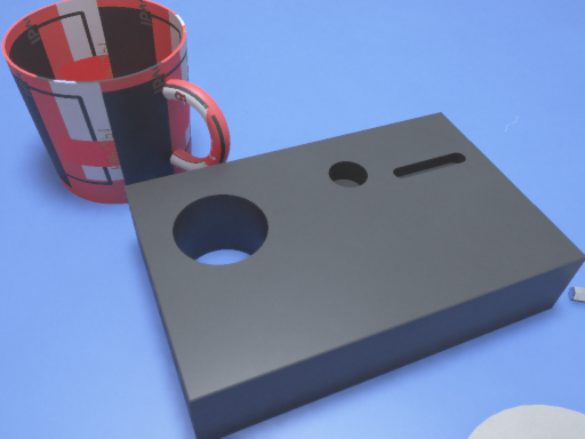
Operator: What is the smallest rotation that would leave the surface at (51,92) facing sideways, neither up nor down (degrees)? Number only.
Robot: 3
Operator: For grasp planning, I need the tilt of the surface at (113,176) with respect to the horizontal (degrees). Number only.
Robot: 86
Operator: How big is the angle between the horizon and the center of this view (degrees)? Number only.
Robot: 47
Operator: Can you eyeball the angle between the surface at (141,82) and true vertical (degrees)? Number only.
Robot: 3
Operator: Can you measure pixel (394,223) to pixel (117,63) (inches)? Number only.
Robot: 8
